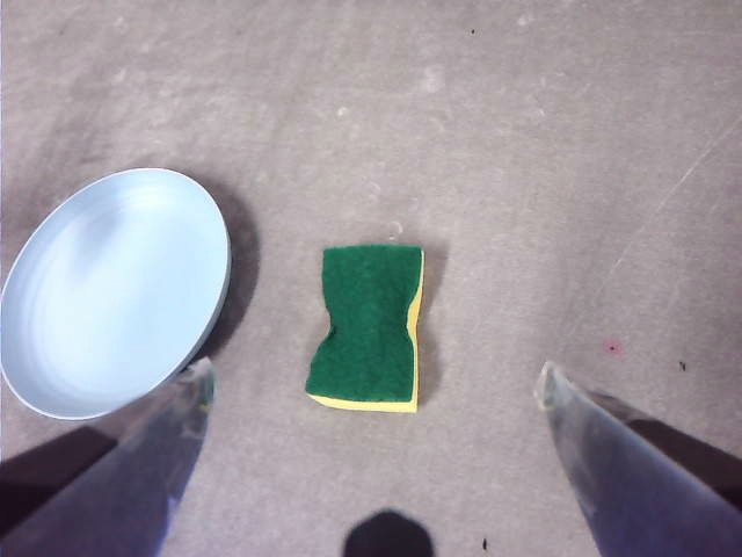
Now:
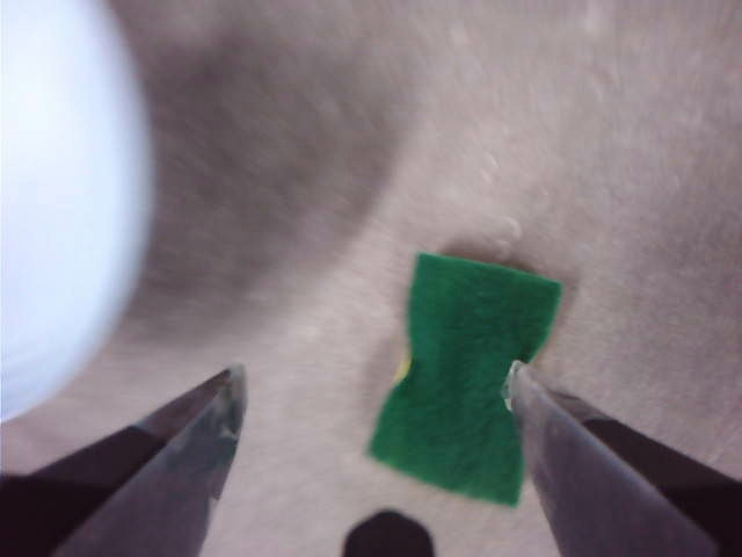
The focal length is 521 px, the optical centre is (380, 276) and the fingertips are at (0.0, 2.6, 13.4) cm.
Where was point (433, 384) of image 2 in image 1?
[343, 332]
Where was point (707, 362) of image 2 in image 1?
[543, 286]
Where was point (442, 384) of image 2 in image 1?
[350, 331]
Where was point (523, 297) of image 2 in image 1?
[395, 260]
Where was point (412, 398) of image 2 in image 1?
[332, 346]
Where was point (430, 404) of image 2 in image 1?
[345, 346]
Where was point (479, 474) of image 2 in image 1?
[381, 383]
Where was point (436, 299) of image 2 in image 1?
[338, 276]
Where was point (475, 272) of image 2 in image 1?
[361, 250]
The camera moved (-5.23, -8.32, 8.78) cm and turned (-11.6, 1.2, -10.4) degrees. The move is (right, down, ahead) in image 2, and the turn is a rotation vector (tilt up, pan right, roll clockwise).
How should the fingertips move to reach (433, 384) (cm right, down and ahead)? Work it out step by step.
In image 1: (343, 332)
Lens distortion: small
Without the rotation = (343, 332) rotated by (11.6, -1.2, 10.4) degrees = (332, 218)
Disparity in y = 218 - 384 = -166 px
Pixels from centre = 218 - 276 = -58 px
Depth = (focal length * move down - pixels from centre * move ahead) / disparity = (521 * (-8.32) - (-58) * 8.78) / (-166) = (-4334.72 - (-509.24)) / (-166) = -3825.48 / (-166) = 23.0 cm
Right of the camera = (x - centre x) * depth / focal length = (433 - 380) * 23.0 / 521 = 2.3 cm
Down from the camera = (y - centre y) * depth / focal length = (384 - 276) * 23.0 / 521 = 4.8 cm
Offset = (right, down, depth) - fingertips = (2.3, 4.8, 23.0) - (0.0, 2.6, 13.4) = (2.3, 2.2, 9.6) cm
Would closing now pinch that exact spot? no
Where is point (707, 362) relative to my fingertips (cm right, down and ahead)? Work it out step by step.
In image 1: (543, 286)
Lens distortion: small
Without the rotation = (543, 286) rotated by (11.6, -1.2, 10.4) degrees = (538, 209)
Disparity in x = 538 - 707 = -169 px
Pixels from centre = 538 - 380 = 158 px
Depth = (focal length * move right - pixels from centre * move ahead) / disparity = (521 * (-5.23) - 158 * 8.78) / (-169) = (-2724.83 - 1387.24) / (-169) = -4112.07 / (-169) = 24.3 cm
Right of the camera ~ 15.1 cm
Down from the camera ~ 4.0 cm
Offset = (right, down, depth) - fingertips = (15.1, 4.0, 24.3) - (0.0, 2.6, 13.4) = (15.1, 1.4, 10.9) cm
Would closing now pinch that exact spot? no
